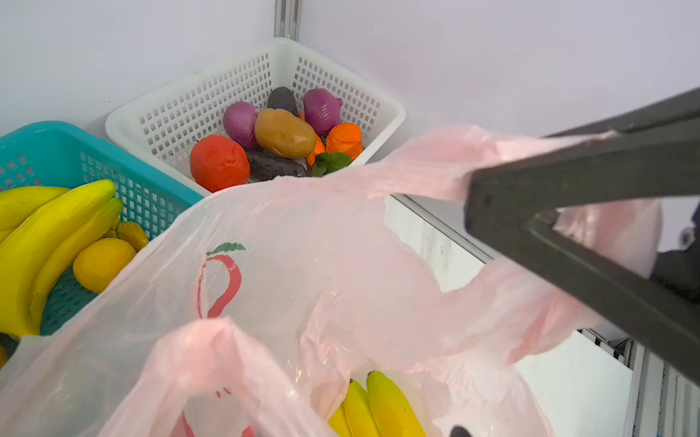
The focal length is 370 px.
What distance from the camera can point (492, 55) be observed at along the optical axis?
0.49 metres

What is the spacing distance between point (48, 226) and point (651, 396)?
0.75 metres

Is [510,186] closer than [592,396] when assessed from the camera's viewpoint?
Yes

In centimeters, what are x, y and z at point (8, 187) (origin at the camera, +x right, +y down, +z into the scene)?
(-35.0, -2.9, 40.2)

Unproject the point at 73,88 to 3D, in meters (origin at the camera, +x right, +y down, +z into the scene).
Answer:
(-0.319, -0.139, 0.455)

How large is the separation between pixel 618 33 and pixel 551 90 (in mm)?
85

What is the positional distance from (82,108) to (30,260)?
0.642 ft

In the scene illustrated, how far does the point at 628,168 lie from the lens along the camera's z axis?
0.07m

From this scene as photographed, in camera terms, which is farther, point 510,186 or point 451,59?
point 451,59

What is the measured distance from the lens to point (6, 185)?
1.315 ft

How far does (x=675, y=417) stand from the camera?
1.537 ft

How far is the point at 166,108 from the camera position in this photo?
50.8cm

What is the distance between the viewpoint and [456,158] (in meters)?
0.09

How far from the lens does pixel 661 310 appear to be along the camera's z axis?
0.08m

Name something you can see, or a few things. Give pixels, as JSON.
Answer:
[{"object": "pink bag", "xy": [306, 254]}]

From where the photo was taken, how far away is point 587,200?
0.08 metres

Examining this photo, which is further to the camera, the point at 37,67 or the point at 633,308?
the point at 37,67

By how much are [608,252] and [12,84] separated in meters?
0.54
